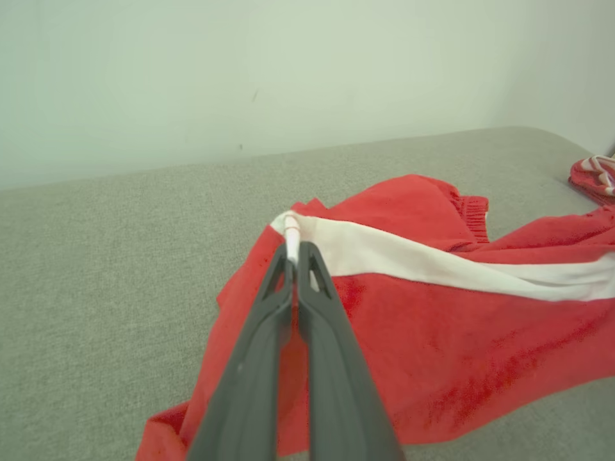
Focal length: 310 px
distance camera point (x=434, y=298)
Give it in centimetres. A rough figure will do. Answer in a sentence.
In this image, the depth of point (x=434, y=298) is roughly 16 cm.
distance camera point (x=487, y=306)
Give it in centimetres. A rough figure will do. Answer in a sentence.
In this image, the depth of point (x=487, y=306) is roughly 16 cm.
distance camera point (x=606, y=189)
Give it in centimetres. A rough figure will do. Answer in a sentence.
In this image, the depth of point (x=606, y=189) is roughly 34 cm.
